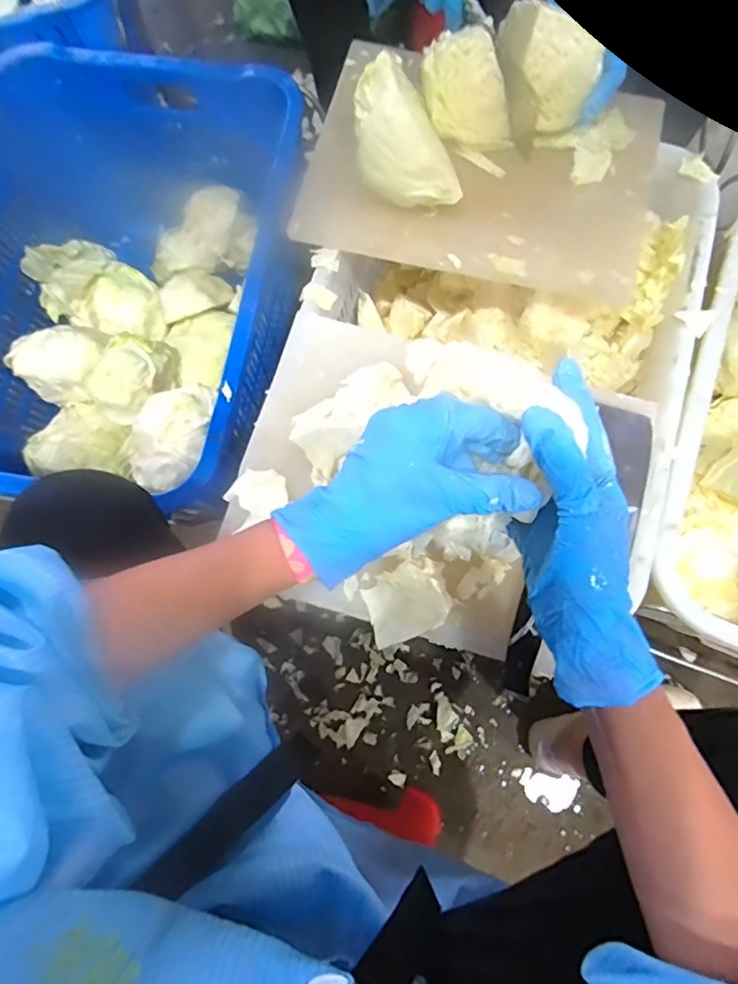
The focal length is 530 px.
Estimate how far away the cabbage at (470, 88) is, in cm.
58.4
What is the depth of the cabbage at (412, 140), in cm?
57.5
